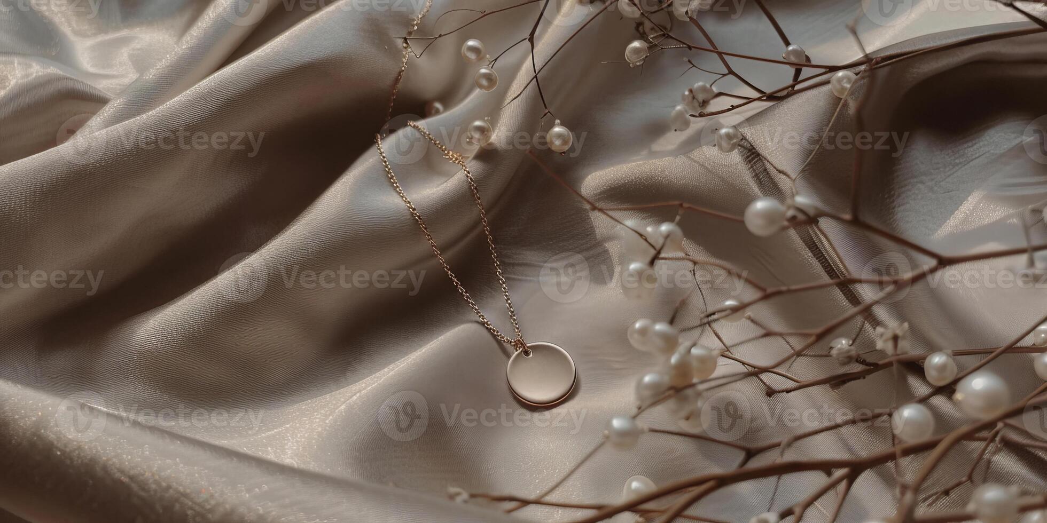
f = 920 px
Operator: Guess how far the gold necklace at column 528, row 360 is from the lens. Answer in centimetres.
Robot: Maybe 19.8 cm.
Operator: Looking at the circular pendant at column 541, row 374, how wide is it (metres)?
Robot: I'd say 0.015 m.
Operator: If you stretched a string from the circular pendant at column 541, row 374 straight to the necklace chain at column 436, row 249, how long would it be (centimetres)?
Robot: 4.0 cm
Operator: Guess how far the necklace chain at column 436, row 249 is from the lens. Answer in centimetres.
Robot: It's 21.2 cm away.
